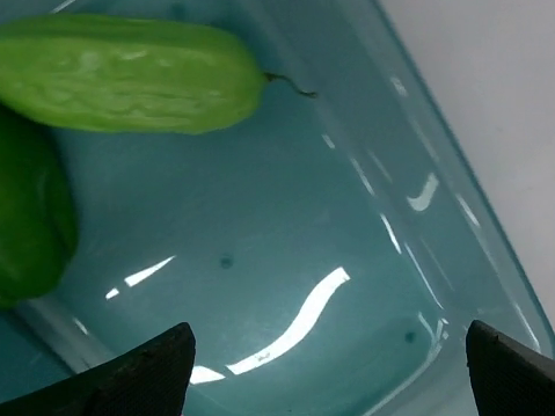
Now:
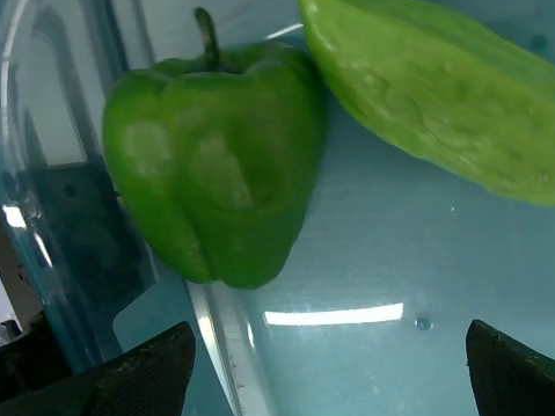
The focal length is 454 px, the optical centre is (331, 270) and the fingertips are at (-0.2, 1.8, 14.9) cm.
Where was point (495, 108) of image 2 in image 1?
[128, 69]
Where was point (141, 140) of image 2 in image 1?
out of view
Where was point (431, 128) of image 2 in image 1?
[97, 103]
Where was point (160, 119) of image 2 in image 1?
out of view
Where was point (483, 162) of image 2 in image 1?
[153, 113]
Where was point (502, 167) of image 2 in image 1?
[169, 110]
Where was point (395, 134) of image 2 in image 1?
[82, 121]
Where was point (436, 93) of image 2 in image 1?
[81, 77]
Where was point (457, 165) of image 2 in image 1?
[139, 124]
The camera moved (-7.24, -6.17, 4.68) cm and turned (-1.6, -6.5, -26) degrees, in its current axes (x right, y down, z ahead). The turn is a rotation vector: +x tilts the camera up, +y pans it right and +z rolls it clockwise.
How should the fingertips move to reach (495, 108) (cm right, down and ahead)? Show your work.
Same point in image 1: (128, 69)
Lens distortion: small
Corrected for the turn = (128, 69) rotated by (1.6, 6.5, 26) degrees = (291, 4)
Parallax in x = 291 - 495 = -204 px
Pixels from centre = 291 - 331 = -40 px
Depth = (focal length · move right - pixels from centre · move ahead) / parallax = (454 · (-7.24) - (-40) · 4.68) / (-204) = (-3286.96 - (-187.2)) / (-204) = -3099.76 / (-204) = 15.2 cm
Right of the camera = (x - centre x) · depth / focal length = (495 - 331) · 15.2 / 454 = 5.5 cm
Down from the camera = (y - centre y) · depth / focal length = (108 - 270) · 15.2 / 454 = -5.4 cm
Offset = (right, down, depth) - fingertips = (5.5, -5.4, 15.2) - (-0.2, 1.8, 14.9) = (5.7, -7.2, 0.3) cm
Would the fingertips close on that exact spot? no
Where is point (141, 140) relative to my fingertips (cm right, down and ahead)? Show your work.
Same point in image 1: out of view, so can't triangulate
Estimated depth ≈ 14.1 cm
Right of the camera = (x - centre x) · depth / focal length = (141 - 331) · 14.1 / 454 = -5.9 cm
Down from the camera = (y - centre y) · depth / focal length = (140 - 270) · 14.1 / 454 = -4.0 cm
Offset = (right, down, depth) - fingertips = (-5.9, -4.0, 14.1) - (-0.2, 1.8, 14.9) = (-5.7, -5.8, -0.8) cm
Would the fingertips close on that exact spot? no
